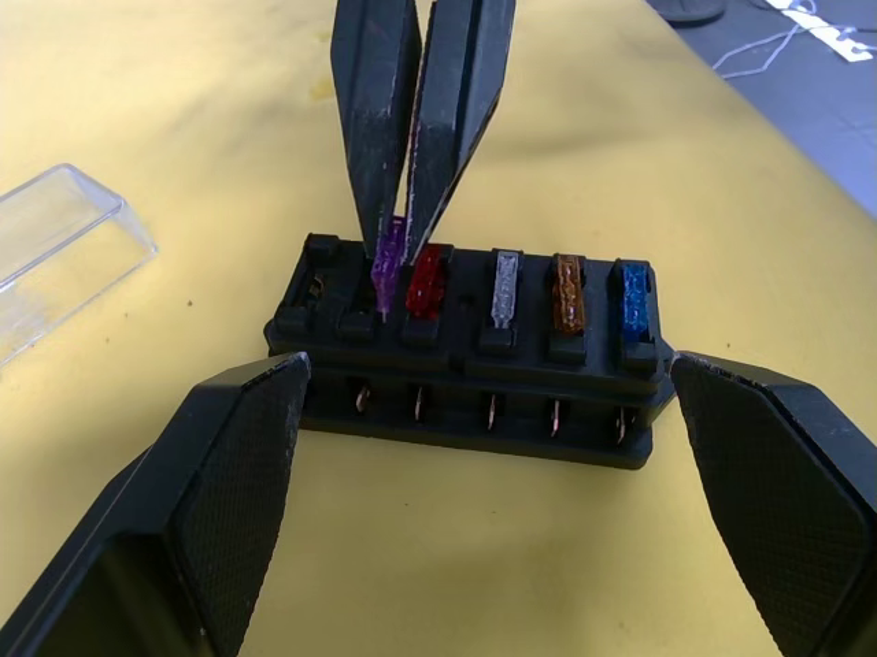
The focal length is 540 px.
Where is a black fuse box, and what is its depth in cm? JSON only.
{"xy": [452, 379], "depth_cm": 12.4}
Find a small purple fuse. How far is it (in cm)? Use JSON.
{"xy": [391, 242], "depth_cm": 11.8}
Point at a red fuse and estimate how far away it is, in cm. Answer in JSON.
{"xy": [425, 297], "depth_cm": 12.4}
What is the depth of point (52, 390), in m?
0.153
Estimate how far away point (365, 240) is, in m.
0.114
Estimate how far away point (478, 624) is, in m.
0.112
